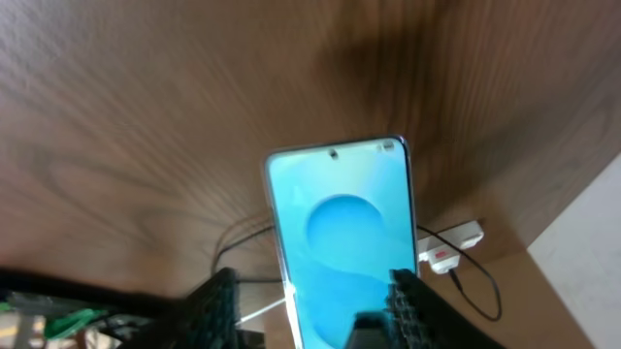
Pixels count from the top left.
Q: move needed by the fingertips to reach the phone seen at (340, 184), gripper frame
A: Right 1 cm / up 0 cm / forward 6 cm.
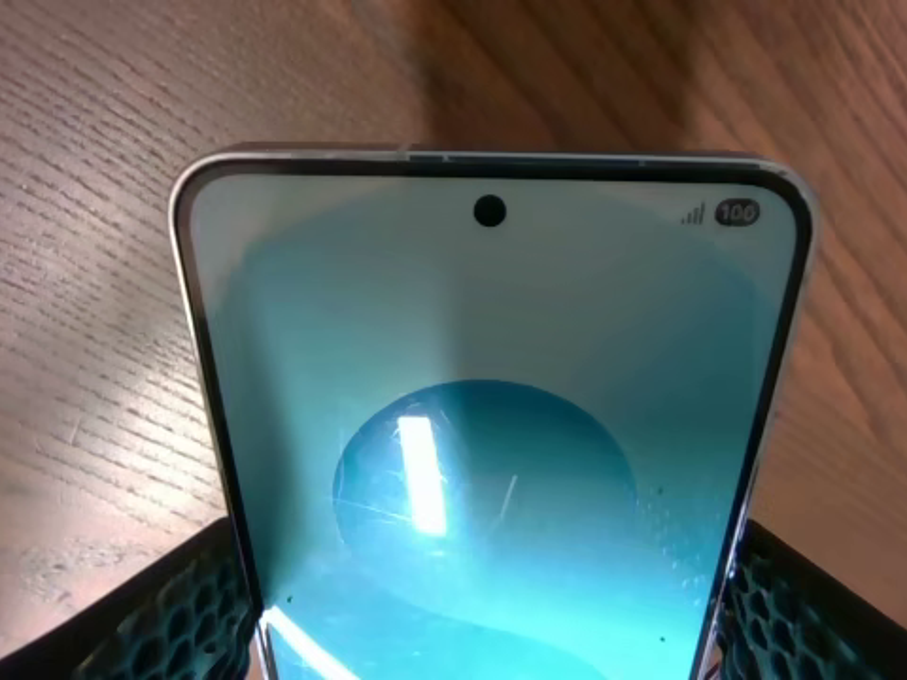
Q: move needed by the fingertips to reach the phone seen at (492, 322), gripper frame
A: Right 0 cm / up 4 cm / back 1 cm.
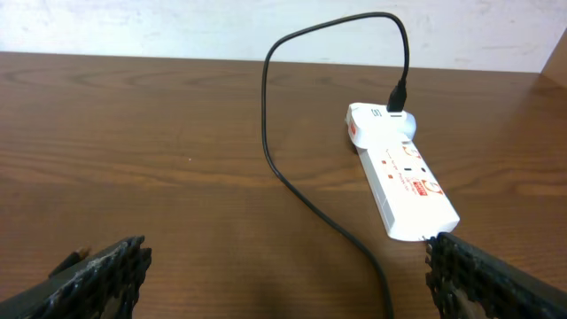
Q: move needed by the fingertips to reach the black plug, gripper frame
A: Right 12 cm / up 1 cm / forward 23 cm.
